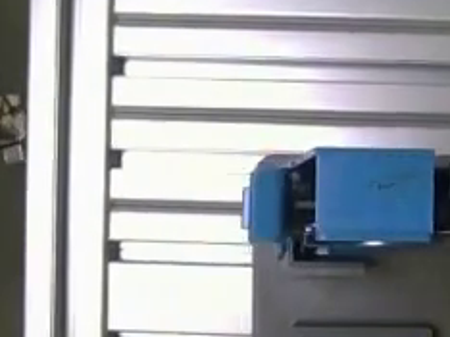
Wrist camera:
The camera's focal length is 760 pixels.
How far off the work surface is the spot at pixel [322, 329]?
0.017 meters
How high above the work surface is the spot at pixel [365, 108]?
0.000 meters
